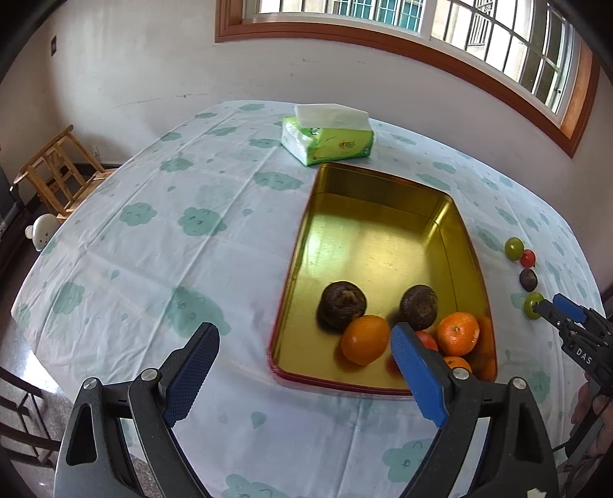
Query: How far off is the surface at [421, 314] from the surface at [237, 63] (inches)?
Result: 39.3
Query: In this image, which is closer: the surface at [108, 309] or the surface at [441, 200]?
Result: surface at [108, 309]
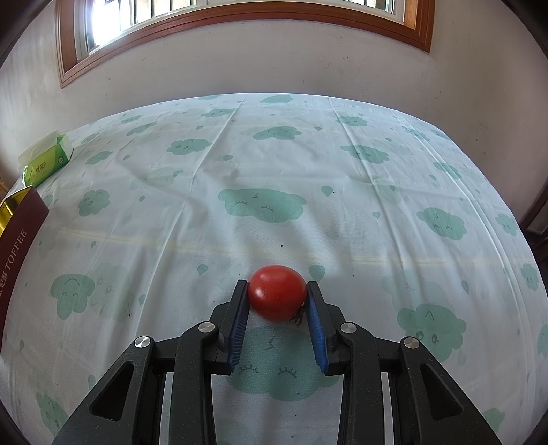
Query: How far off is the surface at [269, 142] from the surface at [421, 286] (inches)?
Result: 8.9
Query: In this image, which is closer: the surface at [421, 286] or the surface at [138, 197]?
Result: surface at [421, 286]
